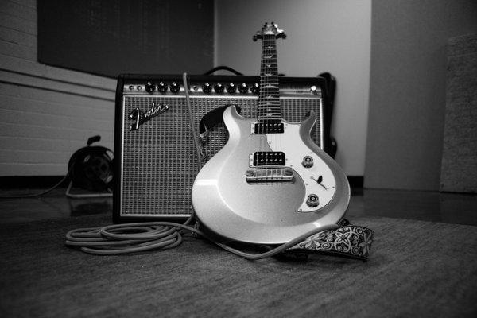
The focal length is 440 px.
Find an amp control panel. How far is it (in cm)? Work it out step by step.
Location: (215, 87)
Edges: (124, 85), (319, 88)
Size in the image = √((319 - 124)² + (88 - 85)²) = 195 px
Real size ≈ 58.6 cm
Depth = focal length × real size / size in the image = 440 × 58.6 / 195 = 132.2 cm
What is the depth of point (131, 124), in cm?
129.7
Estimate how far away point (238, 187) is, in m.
1.037
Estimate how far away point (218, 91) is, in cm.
129.9
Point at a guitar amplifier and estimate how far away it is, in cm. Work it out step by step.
Location: (170, 133)
Edges: (114, 170), (323, 78)
Size in the image = √((323 - 114)² + (170 - 78)²) = 228 px
Real size ≈ 67.3 cm
Depth = focal length × real size / size in the image = 440 × 67.3 / 228 = 129.9 cm
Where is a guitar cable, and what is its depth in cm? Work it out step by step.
Location: (160, 230)
Edges: (67, 238), (337, 226)
Size in the image = √((337 - 67)² + (238 - 226)²) = 270 px
Real size ≈ 65.4 cm
Depth = focal length × real size / size in the image = 440 × 65.4 / 270 = 106.6 cm
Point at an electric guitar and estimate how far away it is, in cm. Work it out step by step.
Location: (269, 170)
Edges: (269, 243), (272, 22)
Size in the image = √((272 - 269)² + (243 - 22)²) = 221 px
Real size ≈ 53.0 cm
Depth = focal length × real size / size in the image = 440 × 53.0 / 221 = 105.5 cm
